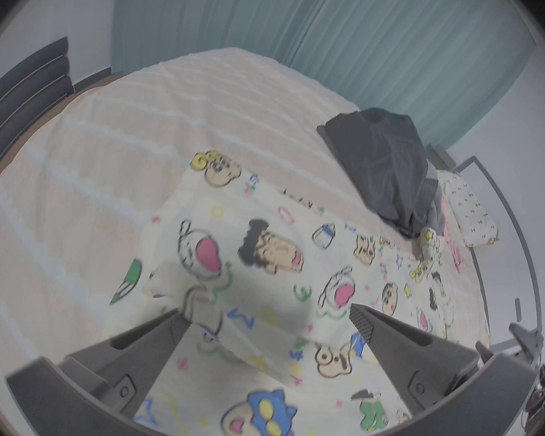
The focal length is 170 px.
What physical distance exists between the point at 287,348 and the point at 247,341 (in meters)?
0.03

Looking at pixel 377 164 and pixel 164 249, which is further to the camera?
pixel 377 164

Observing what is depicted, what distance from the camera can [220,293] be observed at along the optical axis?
11.2 cm

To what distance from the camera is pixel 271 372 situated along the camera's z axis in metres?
0.09

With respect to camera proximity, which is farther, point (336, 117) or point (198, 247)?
point (336, 117)

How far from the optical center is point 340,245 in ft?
0.62

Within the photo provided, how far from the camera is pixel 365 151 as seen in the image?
26.6cm

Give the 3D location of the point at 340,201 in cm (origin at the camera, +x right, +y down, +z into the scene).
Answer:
(10.1, -2.6, 23.7)

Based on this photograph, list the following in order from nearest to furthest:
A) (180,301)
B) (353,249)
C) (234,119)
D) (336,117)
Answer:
1. (180,301)
2. (353,249)
3. (234,119)
4. (336,117)

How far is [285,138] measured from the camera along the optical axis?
268 mm

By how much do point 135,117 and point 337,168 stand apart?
334mm

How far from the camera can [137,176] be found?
0.436ft

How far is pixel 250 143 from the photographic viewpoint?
223 millimetres

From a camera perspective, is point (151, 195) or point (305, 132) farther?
point (305, 132)

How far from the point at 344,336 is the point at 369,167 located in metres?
0.26

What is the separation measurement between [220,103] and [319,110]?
30.9 cm

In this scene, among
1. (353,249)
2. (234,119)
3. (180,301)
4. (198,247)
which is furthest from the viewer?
(234,119)

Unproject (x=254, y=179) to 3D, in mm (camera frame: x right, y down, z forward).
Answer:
(-20, -42, 175)

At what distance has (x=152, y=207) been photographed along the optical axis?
0.413 feet

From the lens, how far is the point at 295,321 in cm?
12.1

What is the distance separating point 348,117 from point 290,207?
253 millimetres

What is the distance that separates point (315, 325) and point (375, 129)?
1.098 ft

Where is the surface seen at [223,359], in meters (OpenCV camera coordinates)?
(-0.033, 0.096, 0.087)
